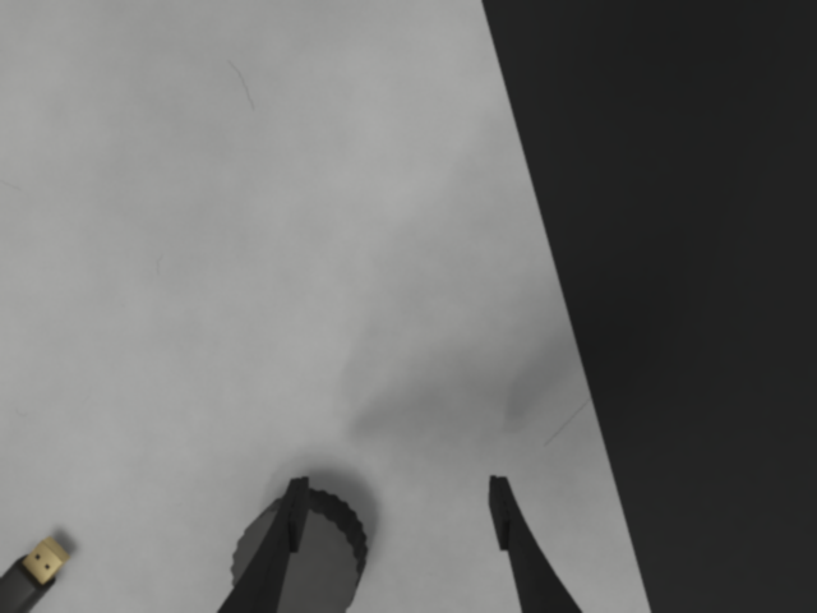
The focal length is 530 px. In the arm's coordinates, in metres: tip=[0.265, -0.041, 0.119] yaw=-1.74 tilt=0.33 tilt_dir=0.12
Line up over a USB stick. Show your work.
USB stick: at (31, 577)
Where the gripper would land: (407, 464)
Error right in the picture ≈ -0.143 m
Error up in the picture ≈ -0.043 m
Picture right, in the arm's axes = (cos(yaw), sin(yaw)) = (cos(-1.74), sin(-1.74)) = (-0.168, -0.986)
Picture up, in the arm's axes = (-sin(yaw), cos(yaw)) = (0.986, -0.168)
Move = error right × picture right + error up × picture up = -0.143 × (-0.168, -0.986) + (-0.043) × (0.986, -0.168) = (-0.018, 0.148) m
Target = tip + move = (0.265, -0.041) + (-0.018, 0.148) = (0.247, 0.107) m
Distance to move = √((-0.018)² + 0.148²) = 0.149 m
Lined up to begin with (within 0.02 m)? 0.149 ≥ 0.02, so no
